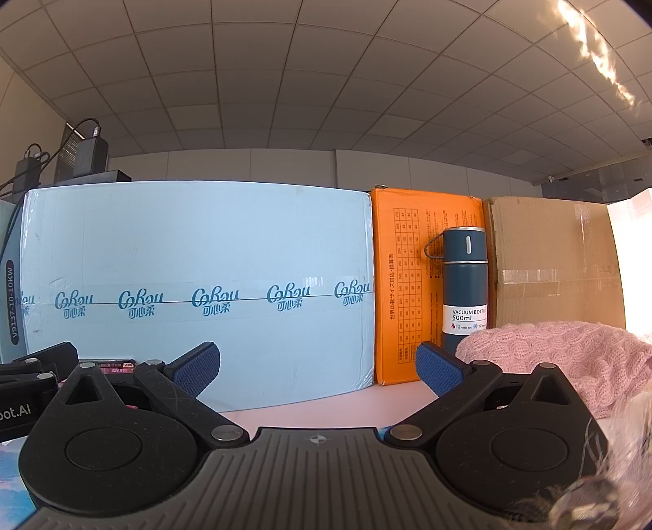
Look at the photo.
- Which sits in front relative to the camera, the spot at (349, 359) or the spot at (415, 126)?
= spot at (349, 359)
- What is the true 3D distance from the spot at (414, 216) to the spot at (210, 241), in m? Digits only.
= 0.287
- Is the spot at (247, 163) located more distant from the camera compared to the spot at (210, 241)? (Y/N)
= Y
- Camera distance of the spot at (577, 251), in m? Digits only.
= 0.379
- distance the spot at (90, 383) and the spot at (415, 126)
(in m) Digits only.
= 3.932
